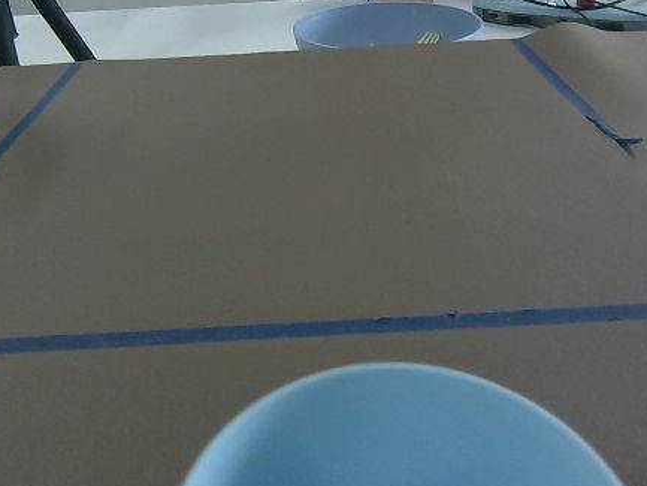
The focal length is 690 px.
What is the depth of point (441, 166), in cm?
41.9
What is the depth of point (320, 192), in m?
0.40
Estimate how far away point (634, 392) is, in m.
0.25
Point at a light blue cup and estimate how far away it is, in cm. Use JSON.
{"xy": [366, 464], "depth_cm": 15.9}
